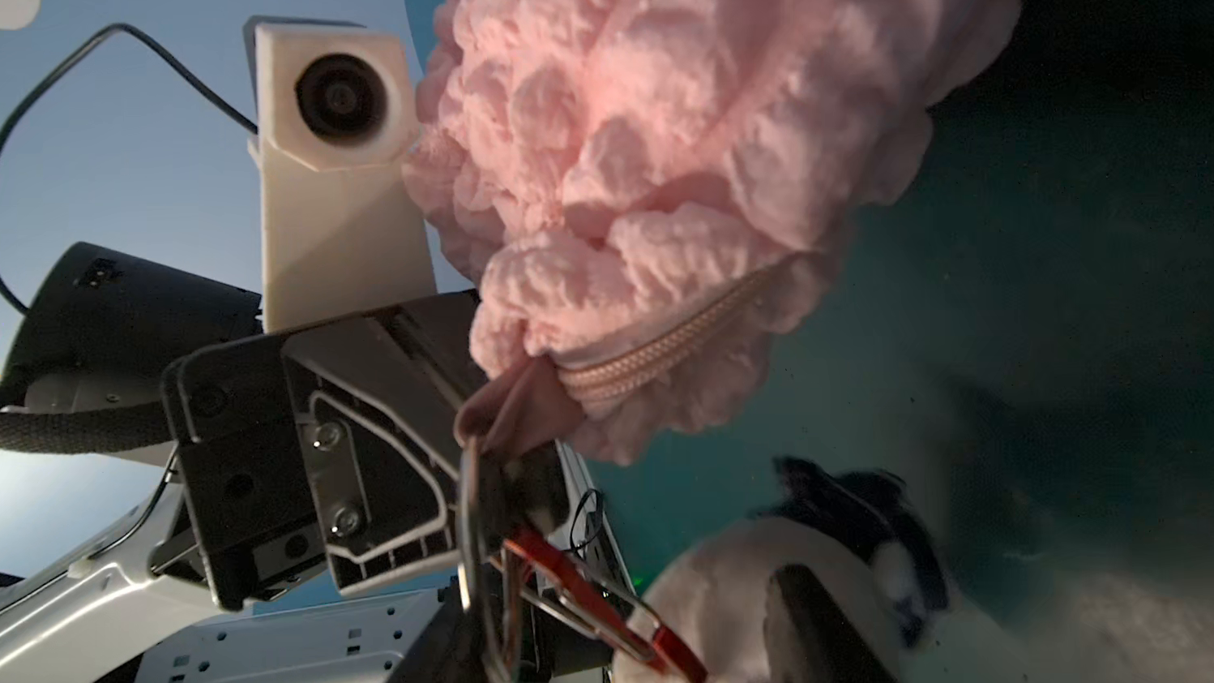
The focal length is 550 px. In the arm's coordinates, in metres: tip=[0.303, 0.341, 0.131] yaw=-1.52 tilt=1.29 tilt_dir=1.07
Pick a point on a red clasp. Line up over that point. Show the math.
Red clasp: at (592, 594)
Spot straight below the gripper: (1097, 542)
Error right in the picture ≈ -0.017 m
Error up in the picture ≈ -0.003 m
Picture right, in the arm's axes = (cos(yaw), sin(yaw)) = (cos(-1.52), sin(-1.52)) = (0.051, -0.999)
Picture up, in the arm's axes = (-sin(yaw), cos(yaw)) = (0.999, 0.051)
Move = error right × picture right + error up × picture up = -0.017 × (0.051, -0.999) + (-0.003) × (0.999, 0.051) = (-0.004, 0.017) m
New position = tip + move = (0.303, 0.341) + (-0.004, 0.017) = (0.299, 0.358) m
Length of the move = √((-0.004)² + 0.017²) = 0.017 m
Already lined up (within 0.02 m)? 0.017 < 0.02, so yes
